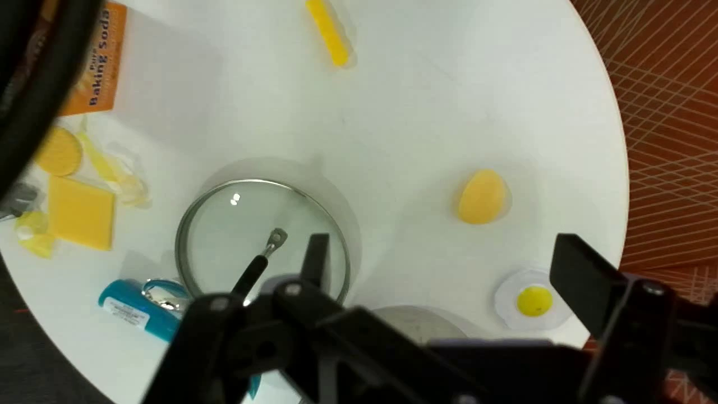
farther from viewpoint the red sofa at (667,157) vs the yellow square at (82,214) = The red sofa.
